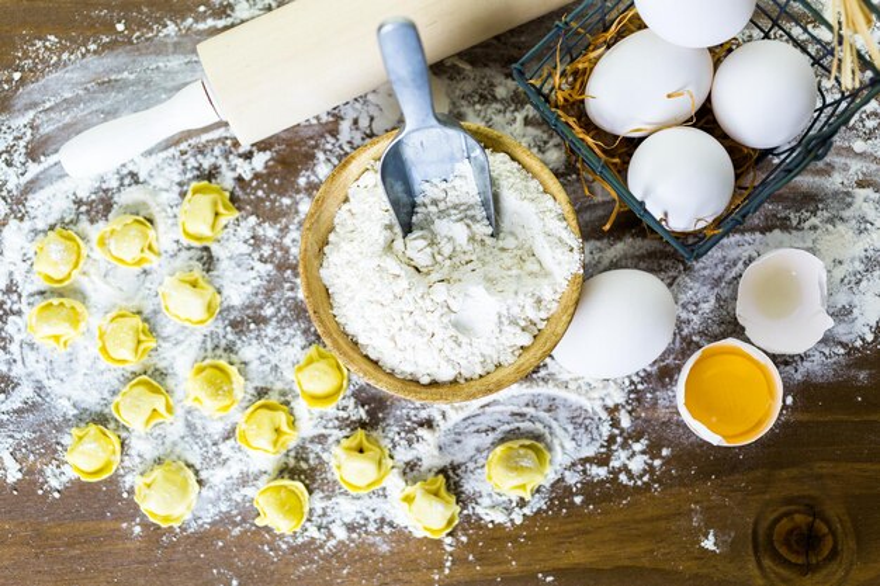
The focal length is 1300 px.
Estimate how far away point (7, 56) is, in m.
0.639
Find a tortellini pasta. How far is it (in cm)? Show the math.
Pixel: (167, 493)
Edge pixels: (153, 522), (182, 463)
Apparent span = √((182 − 153)² + (522 − 463)²) = 66 px
Physical span ≈ 3.1 cm
Distance = focal length × physical span / apparent span = 1300 × 3.1 / 66 = 61.1 cm
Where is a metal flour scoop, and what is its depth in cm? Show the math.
Pixel: (423, 131)
Edge pixels: (392, 18), (494, 232)
Apparent span = √((494 − 392)² + (232 − 18)²) = 237 px
Physical span ≈ 10.1 cm
Distance = focal length × physical span / apparent span = 1300 × 10.1 / 237 = 55.4 cm
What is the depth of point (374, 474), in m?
0.614
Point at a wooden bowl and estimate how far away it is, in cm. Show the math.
Pixel: (350, 349)
Edge pixels: (302, 233), (564, 332)
Apparent span = √((564 − 302)² + (332 − 233)²) = 280 px
Physical span ≈ 12.3 cm
Distance = focal length × physical span / apparent span = 1300 × 12.3 / 280 = 57.1 cm
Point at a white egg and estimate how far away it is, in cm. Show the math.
Pixel: (647, 85)
Edge pixels: (585, 104), (712, 63)
Apparent span = √((712 − 585)² + (104 − 63)²) = 133 px
Physical span ≈ 5.7 cm
Distance = focal length × physical span / apparent span = 1300 × 5.7 / 133 = 55.7 cm
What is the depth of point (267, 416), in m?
0.620
